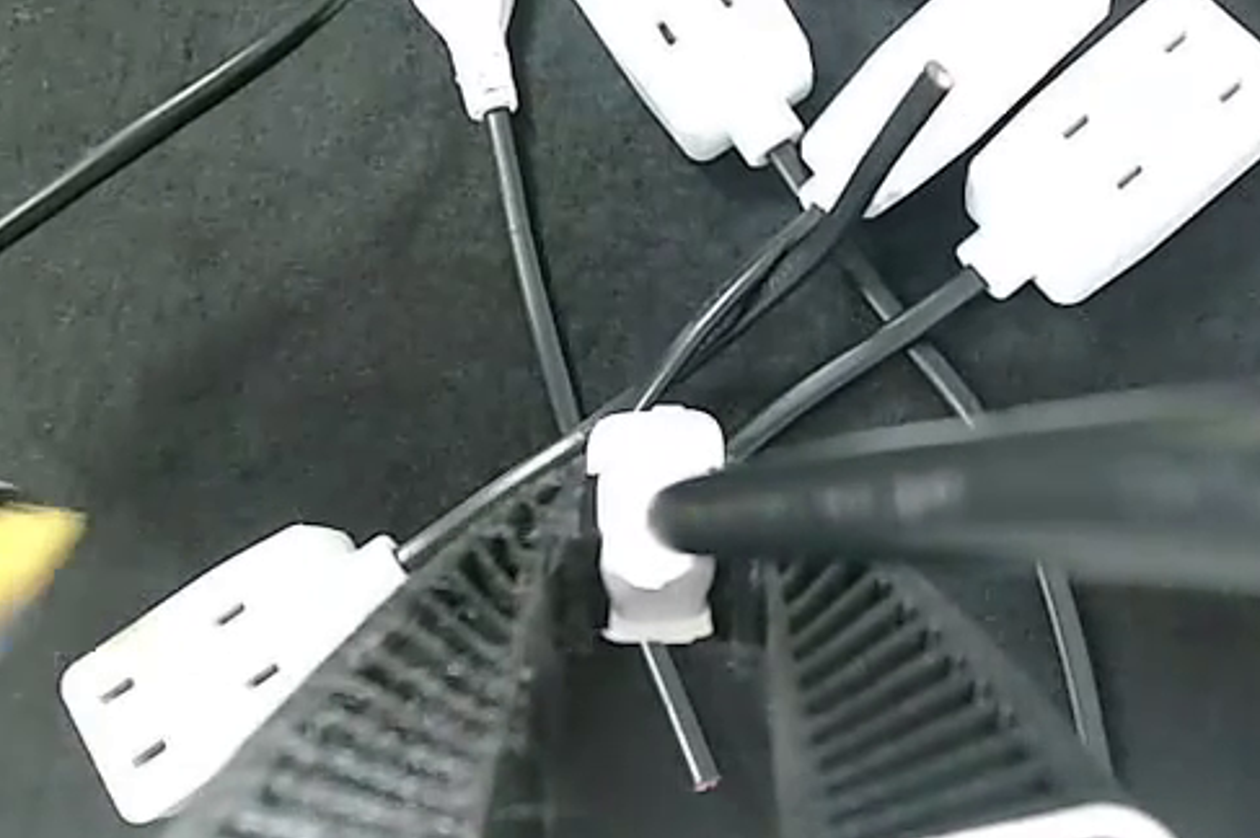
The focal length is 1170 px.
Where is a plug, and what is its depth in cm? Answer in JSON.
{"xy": [642, 474], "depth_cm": 12.9}
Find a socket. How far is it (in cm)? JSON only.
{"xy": [218, 658], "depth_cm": 19.0}
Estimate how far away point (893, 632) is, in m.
0.102
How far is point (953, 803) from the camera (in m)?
0.085
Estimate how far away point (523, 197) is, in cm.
22.2
